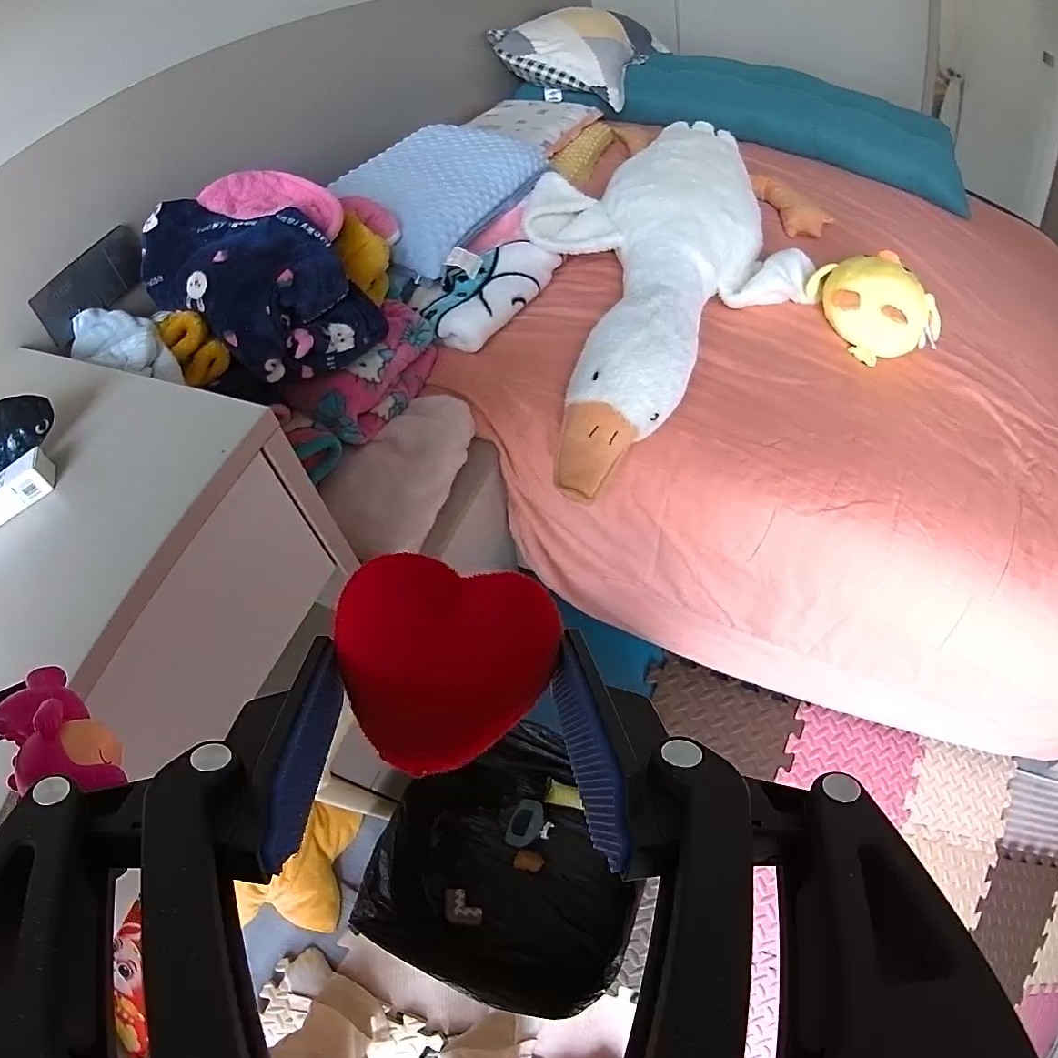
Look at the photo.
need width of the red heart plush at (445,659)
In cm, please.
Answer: 4.2 centimeters
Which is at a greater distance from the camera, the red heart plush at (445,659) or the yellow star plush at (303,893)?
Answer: The yellow star plush
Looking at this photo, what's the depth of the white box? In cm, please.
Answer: 32.3 centimeters
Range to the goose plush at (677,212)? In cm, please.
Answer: 68.2 centimeters
